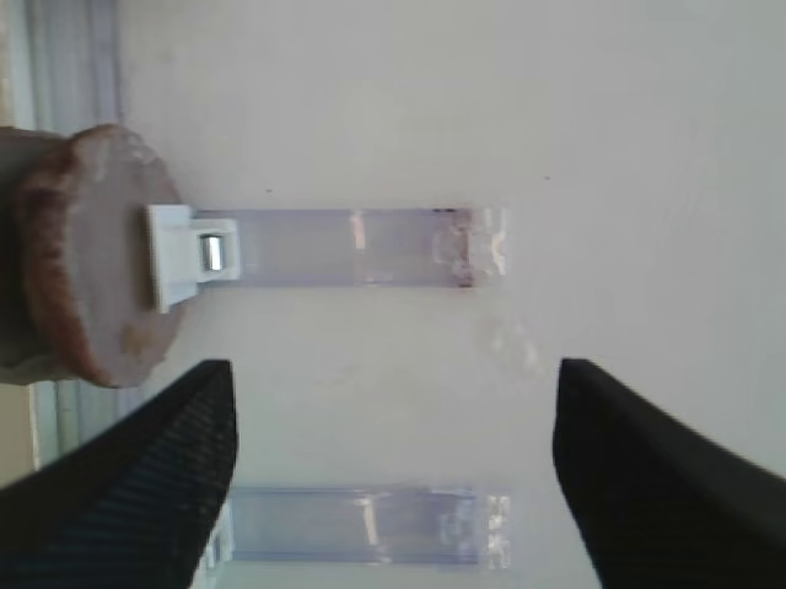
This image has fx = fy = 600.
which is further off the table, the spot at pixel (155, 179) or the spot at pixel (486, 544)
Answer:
Of the spot at pixel (155, 179) and the spot at pixel (486, 544), the spot at pixel (155, 179) is higher.
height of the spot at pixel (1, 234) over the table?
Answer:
Measured up from the table, the spot at pixel (1, 234) is at 8.9 cm.
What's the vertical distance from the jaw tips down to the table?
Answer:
The fingertips are 14.0 cm off the table.
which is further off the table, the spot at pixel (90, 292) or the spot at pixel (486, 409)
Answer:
The one that's higher is the spot at pixel (90, 292).
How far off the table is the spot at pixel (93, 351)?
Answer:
The spot at pixel (93, 351) is 8.5 cm above the table.
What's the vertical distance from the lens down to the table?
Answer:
The camera is 25.9 cm above the table.
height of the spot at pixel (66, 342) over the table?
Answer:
Measured up from the table, the spot at pixel (66, 342) is at 9.0 cm.
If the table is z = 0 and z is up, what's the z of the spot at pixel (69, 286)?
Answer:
The spot at pixel (69, 286) is 9.4 cm above the table.
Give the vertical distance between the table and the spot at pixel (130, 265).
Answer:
The spot at pixel (130, 265) is 5.9 cm above the table.
